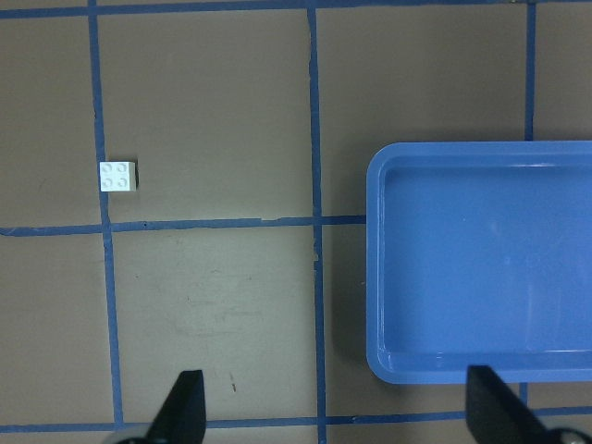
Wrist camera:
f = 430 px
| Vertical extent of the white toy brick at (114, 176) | 1.7 cm |
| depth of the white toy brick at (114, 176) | 47.1 cm |
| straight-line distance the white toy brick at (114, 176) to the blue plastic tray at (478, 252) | 41.9 cm |
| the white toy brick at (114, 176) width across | 3.6 cm |
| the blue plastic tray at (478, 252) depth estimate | 49.3 cm |
